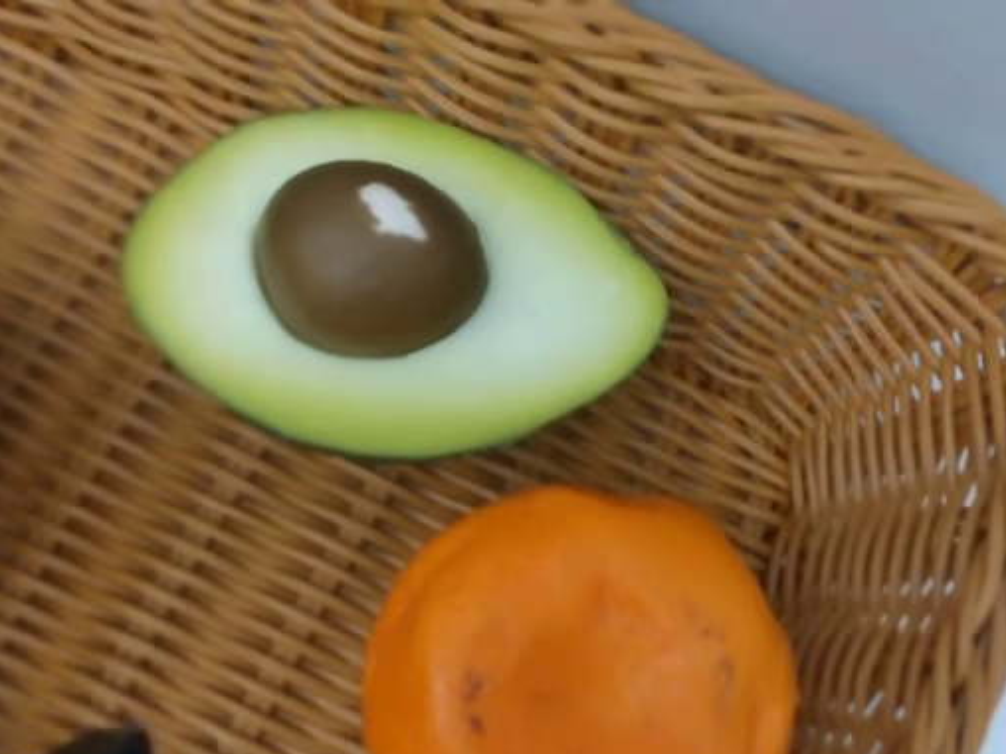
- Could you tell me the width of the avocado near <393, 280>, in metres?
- 0.084 m.
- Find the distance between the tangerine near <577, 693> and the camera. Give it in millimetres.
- 187 mm.
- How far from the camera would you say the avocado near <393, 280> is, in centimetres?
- 19.8 cm.
